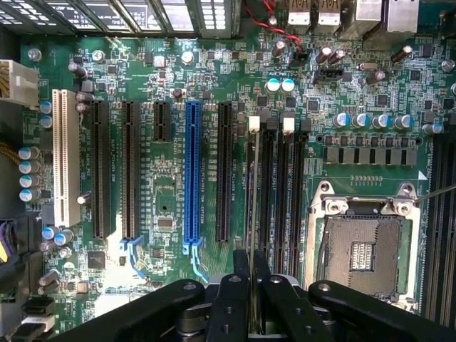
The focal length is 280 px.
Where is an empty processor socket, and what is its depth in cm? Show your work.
Location: (365, 250)
Opposite edges: (306, 237), (417, 240)
Size in the image = √((417 − 306)² + (240 − 237)²) = 111 px
Physical size ≈ 7.7 cm
Distance = focal length × physical size ÷ size in the image = 280 × 7.7 ÷ 111 = 19.4 cm
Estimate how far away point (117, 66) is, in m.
0.18
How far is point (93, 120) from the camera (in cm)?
17.7
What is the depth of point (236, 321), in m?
0.08
